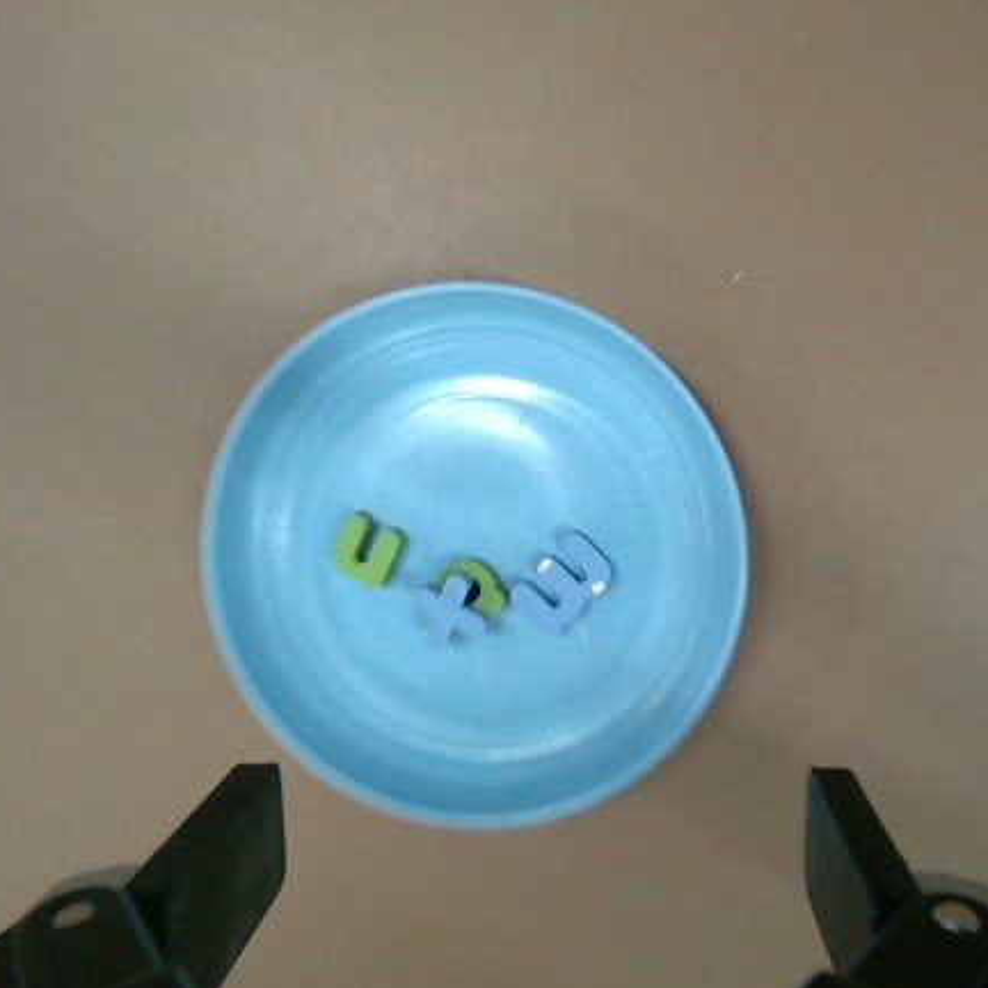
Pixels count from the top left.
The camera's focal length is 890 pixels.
(1) Can you confirm whether the blue plate at x=472, y=552 is narrower than 10 cm?
Solution: Nope
(2) How must the blue plate at x=472, y=552 translate in the camera frame (left/right, up/down, forward/back) to arrive where the yellow-green at x=367, y=547 is? Give it in cm.
Solution: 4.1 cm to the left, 0.1 cm up, 0.3 cm forward
